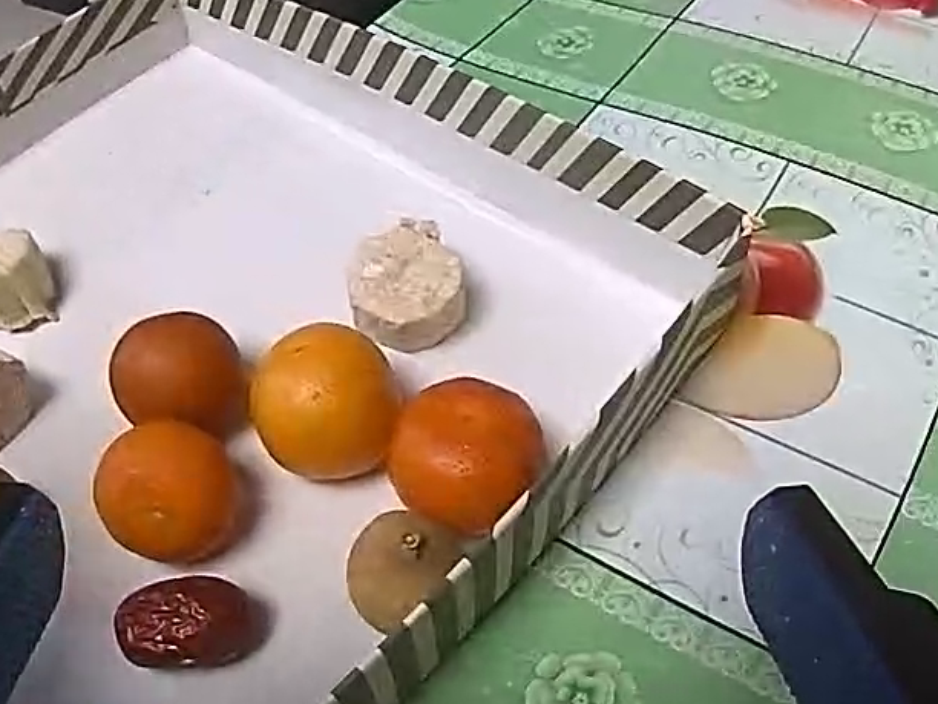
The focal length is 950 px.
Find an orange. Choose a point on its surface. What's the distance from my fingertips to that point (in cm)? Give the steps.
Where the fingertips would meet: pixel (405, 494), depth ≈ 12.9 cm
Orange: pixel (325, 399), depth ≈ 19.2 cm
Ahead = object depth − fingertip depth = 19.2 − 12.9 = 6.3 cm
Right of the fingertips ≈ -1.6 cm
Down from the fingertips ≈ -0.2 cm
Straight-line distance = √(ahead² + right² + down²) = √(6.3² + (-1.6)² + (-0.2)²) = 6.5 cm
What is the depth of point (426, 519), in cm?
17.5
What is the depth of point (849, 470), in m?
0.190
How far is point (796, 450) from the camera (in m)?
0.197
